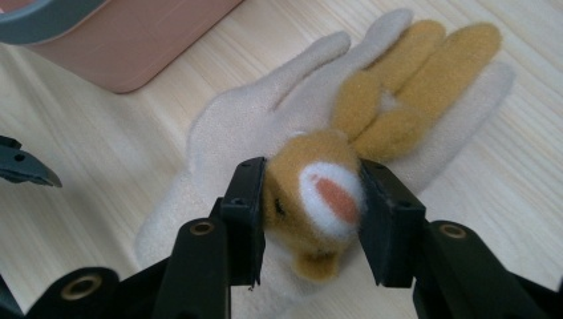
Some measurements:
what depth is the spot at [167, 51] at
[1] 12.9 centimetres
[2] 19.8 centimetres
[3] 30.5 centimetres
2
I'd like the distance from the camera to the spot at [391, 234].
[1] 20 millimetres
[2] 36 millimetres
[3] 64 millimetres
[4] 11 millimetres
3
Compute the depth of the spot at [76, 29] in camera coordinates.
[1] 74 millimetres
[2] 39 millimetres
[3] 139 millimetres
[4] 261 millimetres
3
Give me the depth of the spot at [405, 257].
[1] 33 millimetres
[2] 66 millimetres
2
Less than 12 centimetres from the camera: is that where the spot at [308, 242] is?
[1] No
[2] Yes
2
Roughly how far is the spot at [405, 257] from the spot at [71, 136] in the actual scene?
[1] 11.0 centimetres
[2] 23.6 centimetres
2
